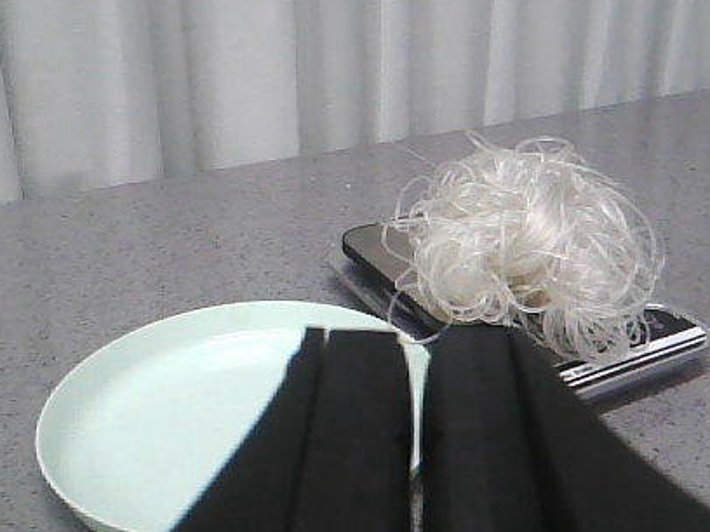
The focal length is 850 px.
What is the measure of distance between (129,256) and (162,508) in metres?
0.28

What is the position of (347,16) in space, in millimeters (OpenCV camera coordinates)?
(-8, -241, 809)

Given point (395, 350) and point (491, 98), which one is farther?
point (491, 98)

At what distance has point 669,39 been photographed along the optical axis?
987 millimetres

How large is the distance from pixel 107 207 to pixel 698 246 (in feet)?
1.51

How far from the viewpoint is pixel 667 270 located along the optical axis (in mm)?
573

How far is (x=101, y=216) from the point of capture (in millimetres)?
688

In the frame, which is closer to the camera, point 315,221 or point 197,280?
point 197,280

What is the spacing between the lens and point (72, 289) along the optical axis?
1.873 ft

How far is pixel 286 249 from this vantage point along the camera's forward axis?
0.62 m

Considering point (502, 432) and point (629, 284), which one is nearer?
point (502, 432)

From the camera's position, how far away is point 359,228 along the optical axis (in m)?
0.56

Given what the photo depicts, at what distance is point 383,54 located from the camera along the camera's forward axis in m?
0.82

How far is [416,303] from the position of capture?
464mm

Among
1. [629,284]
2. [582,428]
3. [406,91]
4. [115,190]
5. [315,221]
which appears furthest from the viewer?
[406,91]

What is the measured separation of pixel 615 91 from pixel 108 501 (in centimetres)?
79.8

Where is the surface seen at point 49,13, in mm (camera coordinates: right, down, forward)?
(-240, -200, 681)

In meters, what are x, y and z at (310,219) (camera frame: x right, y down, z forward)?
(-0.035, -0.036, 0.675)

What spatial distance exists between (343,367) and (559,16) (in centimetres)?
88.7

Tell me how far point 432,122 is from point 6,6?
0.42 m

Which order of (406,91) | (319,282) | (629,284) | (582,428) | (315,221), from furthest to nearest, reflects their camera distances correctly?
1. (406,91)
2. (315,221)
3. (319,282)
4. (629,284)
5. (582,428)

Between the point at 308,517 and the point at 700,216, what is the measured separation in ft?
2.12

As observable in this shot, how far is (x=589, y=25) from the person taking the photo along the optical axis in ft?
3.05
